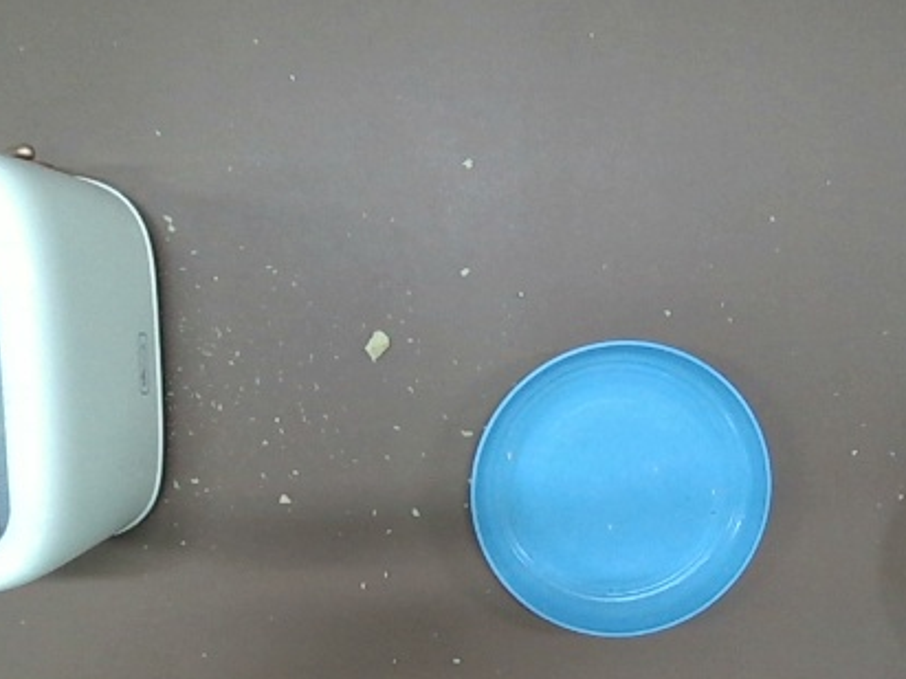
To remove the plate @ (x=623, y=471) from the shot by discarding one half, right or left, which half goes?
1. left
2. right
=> 2. right
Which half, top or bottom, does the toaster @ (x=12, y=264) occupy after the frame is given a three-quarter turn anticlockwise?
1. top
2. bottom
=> 1. top
